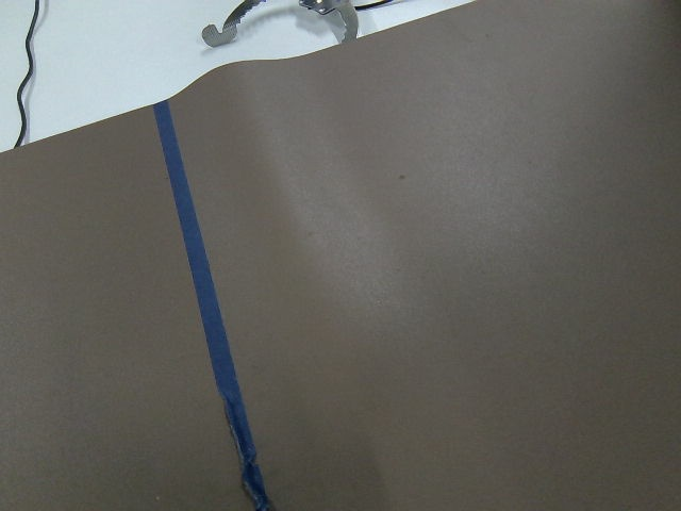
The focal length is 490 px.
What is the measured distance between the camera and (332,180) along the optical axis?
283 millimetres

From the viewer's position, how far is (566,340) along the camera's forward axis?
0.229 meters

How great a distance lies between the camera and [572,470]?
0.205 meters

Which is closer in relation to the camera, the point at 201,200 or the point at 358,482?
the point at 358,482

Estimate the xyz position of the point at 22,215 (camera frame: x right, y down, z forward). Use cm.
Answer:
(-18.9, -2.5, 29.3)

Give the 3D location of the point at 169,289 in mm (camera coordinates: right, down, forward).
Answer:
(-91, 16, 262)

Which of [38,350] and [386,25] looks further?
[386,25]

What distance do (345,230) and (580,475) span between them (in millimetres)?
156

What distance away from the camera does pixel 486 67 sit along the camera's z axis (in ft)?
1.021

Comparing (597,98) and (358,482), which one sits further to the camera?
(597,98)

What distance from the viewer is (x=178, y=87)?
1.558 ft

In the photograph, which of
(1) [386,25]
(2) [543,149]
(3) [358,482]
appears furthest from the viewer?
(1) [386,25]

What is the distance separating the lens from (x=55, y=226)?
0.943ft

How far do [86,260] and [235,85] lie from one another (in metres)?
0.141

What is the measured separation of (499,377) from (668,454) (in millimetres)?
72

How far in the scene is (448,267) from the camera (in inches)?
9.93

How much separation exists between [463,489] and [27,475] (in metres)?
0.197

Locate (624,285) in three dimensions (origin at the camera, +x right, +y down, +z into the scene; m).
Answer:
(0.136, 0.013, 0.238)

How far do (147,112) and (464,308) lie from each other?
0.234 m

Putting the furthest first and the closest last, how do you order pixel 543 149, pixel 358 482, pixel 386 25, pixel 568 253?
pixel 386 25
pixel 543 149
pixel 568 253
pixel 358 482

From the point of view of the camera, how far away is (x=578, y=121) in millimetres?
285

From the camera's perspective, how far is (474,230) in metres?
0.260

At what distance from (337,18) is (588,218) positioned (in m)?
0.350
